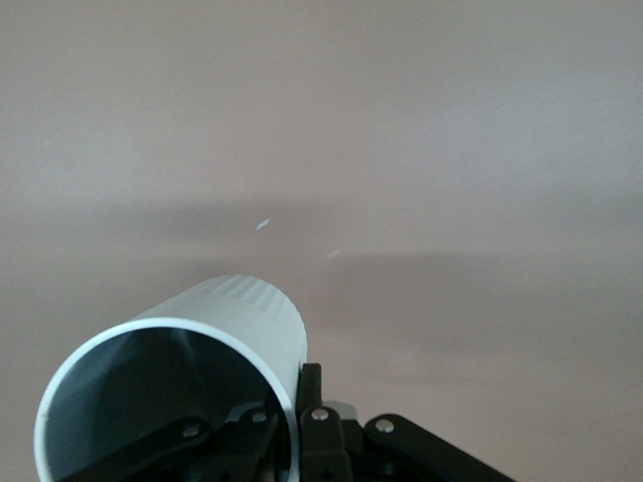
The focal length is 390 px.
range to the cup located at (x=231, y=341) ... 13.0 centimetres.
range to the point at (x=317, y=306) ... 32.8 centimetres.
range to the point at (x=595, y=253) ... 29.9 centimetres.
range to the point at (x=375, y=325) ... 32.6 centimetres.
